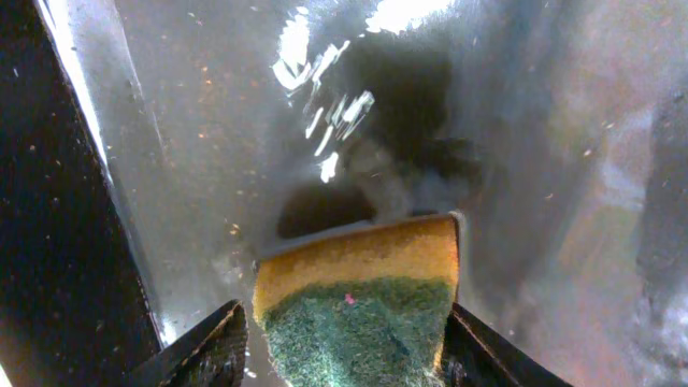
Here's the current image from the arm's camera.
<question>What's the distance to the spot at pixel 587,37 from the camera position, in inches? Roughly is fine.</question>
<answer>3 in</answer>
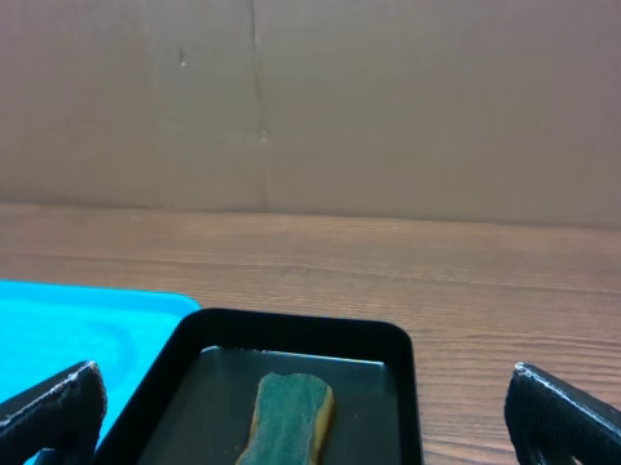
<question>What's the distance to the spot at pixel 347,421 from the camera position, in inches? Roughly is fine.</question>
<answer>12 in</answer>
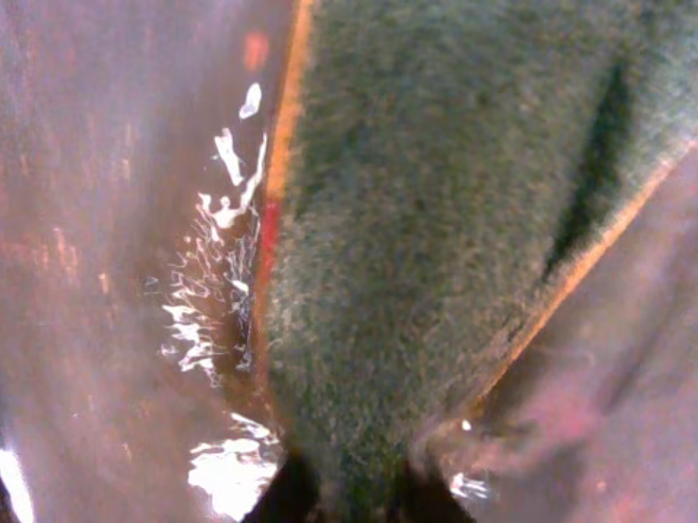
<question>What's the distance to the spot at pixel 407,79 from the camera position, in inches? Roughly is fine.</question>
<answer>3 in</answer>
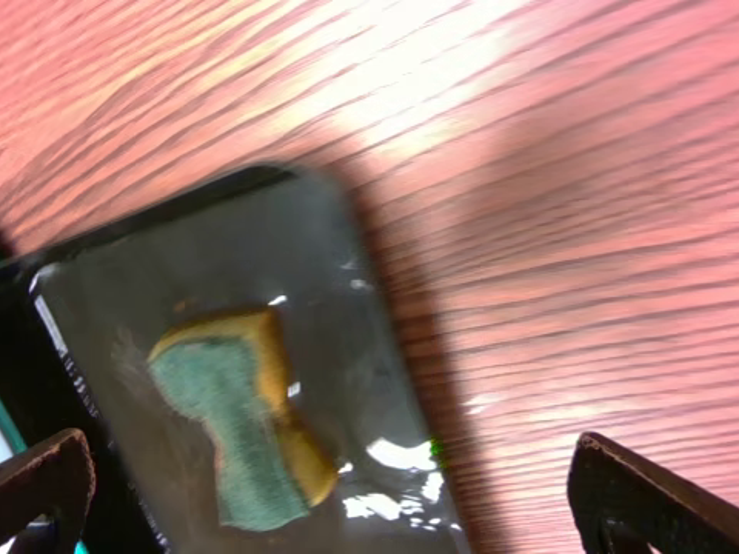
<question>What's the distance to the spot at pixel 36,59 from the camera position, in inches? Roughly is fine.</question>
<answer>8 in</answer>
